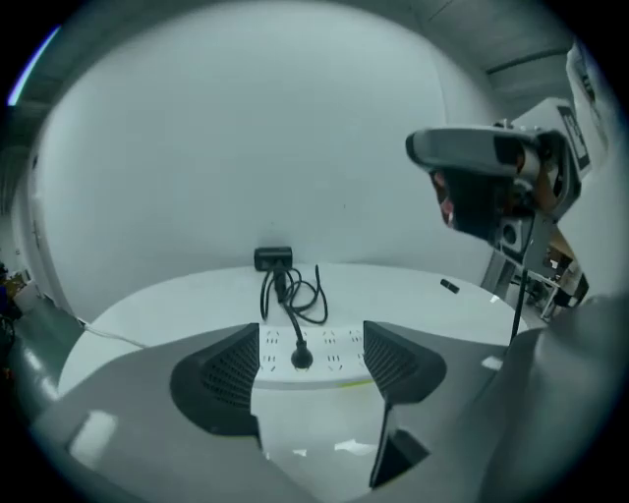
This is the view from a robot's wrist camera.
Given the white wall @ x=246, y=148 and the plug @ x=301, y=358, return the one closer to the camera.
the plug

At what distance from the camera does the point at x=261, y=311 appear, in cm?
27.7 cm

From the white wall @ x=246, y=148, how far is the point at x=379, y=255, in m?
0.621 m

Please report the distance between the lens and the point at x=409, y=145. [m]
0.087 m

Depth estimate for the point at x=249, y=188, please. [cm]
43.4 cm

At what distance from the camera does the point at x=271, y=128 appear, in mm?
384 mm

